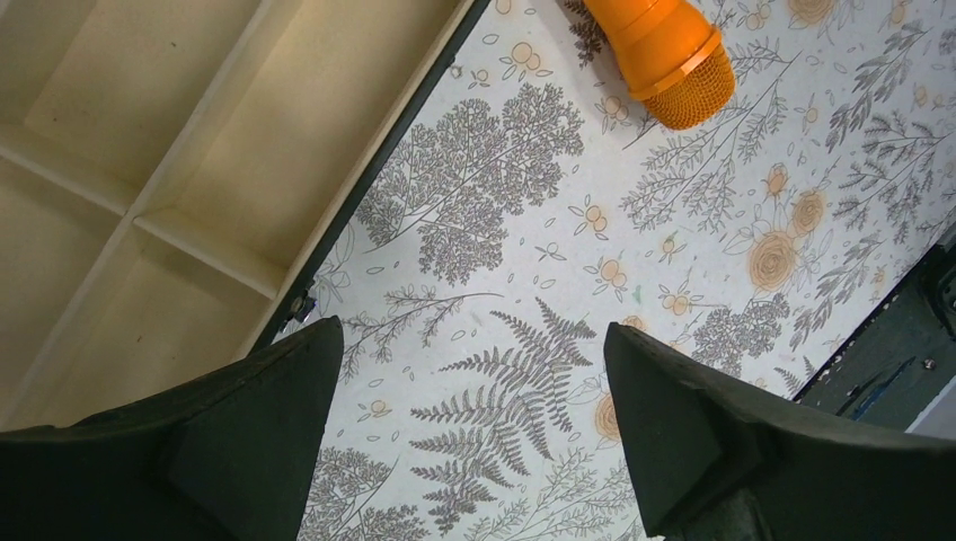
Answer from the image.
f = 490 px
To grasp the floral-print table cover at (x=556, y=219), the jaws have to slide right.
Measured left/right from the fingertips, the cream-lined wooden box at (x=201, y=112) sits 0.099 m to the left.
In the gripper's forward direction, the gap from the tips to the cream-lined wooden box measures 0.076 m.
